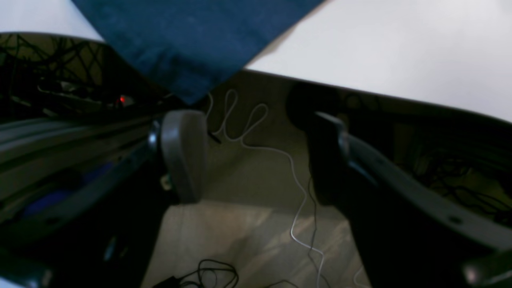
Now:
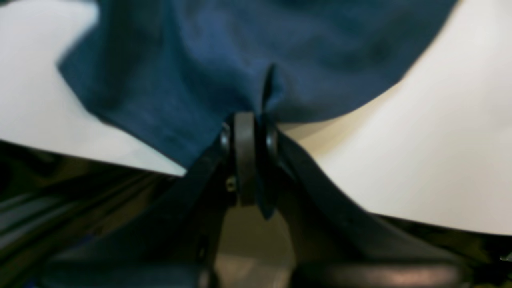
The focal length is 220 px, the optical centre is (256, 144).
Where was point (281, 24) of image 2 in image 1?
out of view
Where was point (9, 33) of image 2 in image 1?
out of view
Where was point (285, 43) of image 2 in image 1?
out of view
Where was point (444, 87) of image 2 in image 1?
out of view
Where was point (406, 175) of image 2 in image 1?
[417, 55]
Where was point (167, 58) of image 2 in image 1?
out of view
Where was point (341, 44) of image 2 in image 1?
out of view
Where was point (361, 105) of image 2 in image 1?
out of view
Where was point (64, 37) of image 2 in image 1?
out of view
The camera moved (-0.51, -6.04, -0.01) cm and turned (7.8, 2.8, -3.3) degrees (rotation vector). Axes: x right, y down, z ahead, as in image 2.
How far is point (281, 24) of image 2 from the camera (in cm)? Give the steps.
Same point in image 1: out of view, so can't triangulate
Depth by eye ≈ 14.2 cm
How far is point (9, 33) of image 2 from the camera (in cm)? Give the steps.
Same point in image 1: out of view, so can't triangulate
Depth by eye ≈ 12.6 cm
